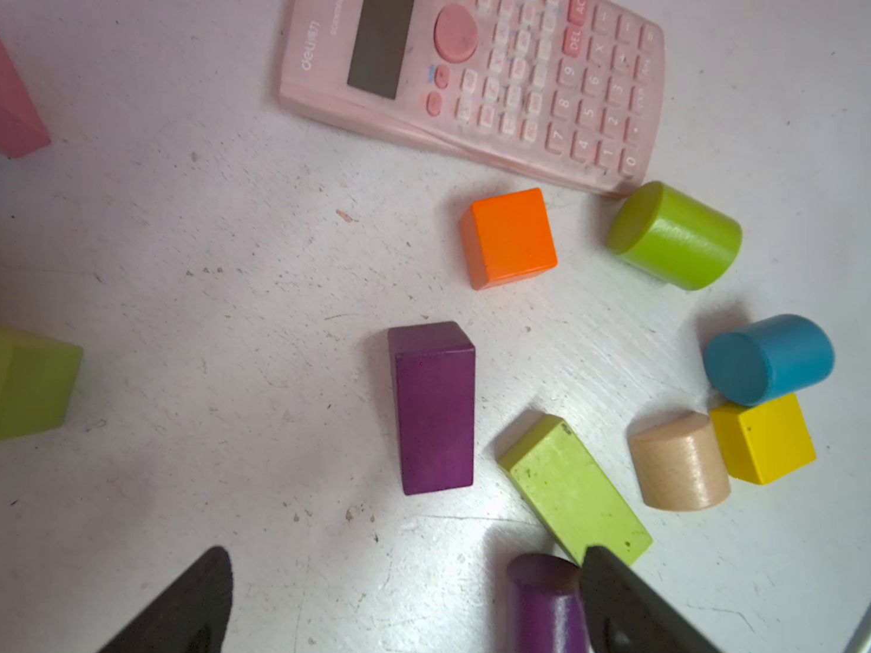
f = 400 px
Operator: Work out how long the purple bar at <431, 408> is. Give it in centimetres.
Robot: 6.2
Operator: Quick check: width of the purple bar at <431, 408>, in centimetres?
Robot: 2.9
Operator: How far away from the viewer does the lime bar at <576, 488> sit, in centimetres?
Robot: 15.2
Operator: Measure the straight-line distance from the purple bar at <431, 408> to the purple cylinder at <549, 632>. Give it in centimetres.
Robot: 8.3
